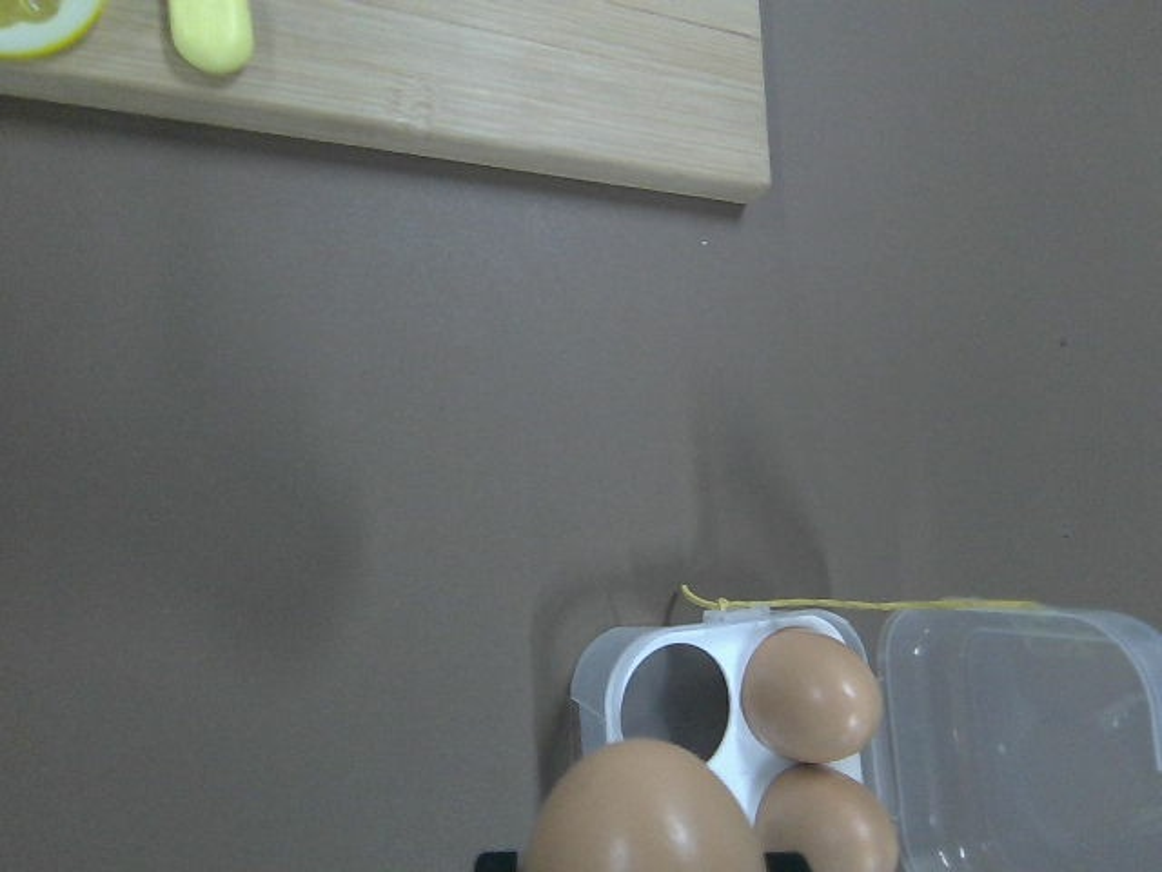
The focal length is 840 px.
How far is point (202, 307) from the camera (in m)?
0.259
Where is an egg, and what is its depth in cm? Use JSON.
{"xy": [640, 807], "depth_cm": 14.2}
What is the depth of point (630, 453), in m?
0.314
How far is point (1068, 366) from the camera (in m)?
0.424
